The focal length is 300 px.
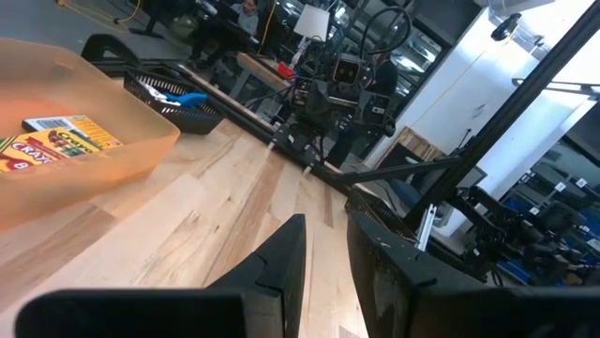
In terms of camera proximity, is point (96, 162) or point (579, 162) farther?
point (579, 162)

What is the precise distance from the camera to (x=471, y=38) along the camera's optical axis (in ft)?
12.009

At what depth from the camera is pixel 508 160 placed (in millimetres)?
3473

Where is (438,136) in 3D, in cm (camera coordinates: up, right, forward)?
(47.8, 180.8, 401.9)

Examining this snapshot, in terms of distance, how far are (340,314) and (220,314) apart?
38.7 centimetres

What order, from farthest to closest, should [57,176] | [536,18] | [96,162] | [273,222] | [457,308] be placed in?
1. [536,18]
2. [273,222]
3. [96,162]
4. [57,176]
5. [457,308]

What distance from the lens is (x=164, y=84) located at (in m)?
0.571

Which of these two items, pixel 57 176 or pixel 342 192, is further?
pixel 342 192

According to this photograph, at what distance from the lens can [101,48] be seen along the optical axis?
23.49 inches

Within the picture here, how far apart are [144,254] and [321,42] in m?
2.388

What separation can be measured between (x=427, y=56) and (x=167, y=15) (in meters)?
3.612

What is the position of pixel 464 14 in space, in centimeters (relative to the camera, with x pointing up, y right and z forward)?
(191.3, 196.9, 364.3)

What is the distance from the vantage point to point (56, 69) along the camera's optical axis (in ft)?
1.289

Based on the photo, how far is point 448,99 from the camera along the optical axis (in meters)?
3.866

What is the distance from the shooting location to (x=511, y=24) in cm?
351.0

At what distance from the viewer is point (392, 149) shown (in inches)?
159.05

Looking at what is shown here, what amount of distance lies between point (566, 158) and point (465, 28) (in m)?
1.895

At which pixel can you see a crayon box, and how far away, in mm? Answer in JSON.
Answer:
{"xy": [22, 153], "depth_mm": 277}

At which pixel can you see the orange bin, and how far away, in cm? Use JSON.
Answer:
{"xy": [103, 183], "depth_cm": 31.1}
